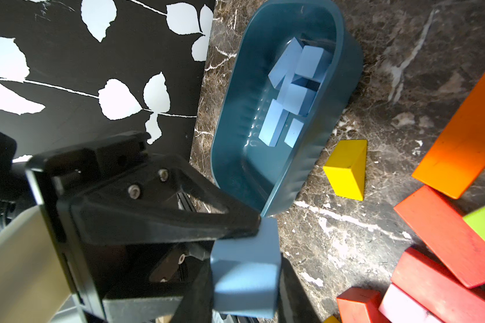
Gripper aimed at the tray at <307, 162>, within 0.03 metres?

no

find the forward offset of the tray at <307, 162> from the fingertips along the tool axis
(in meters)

About 0.13 metres.

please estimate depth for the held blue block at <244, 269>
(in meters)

Its depth is about 0.08 metres.

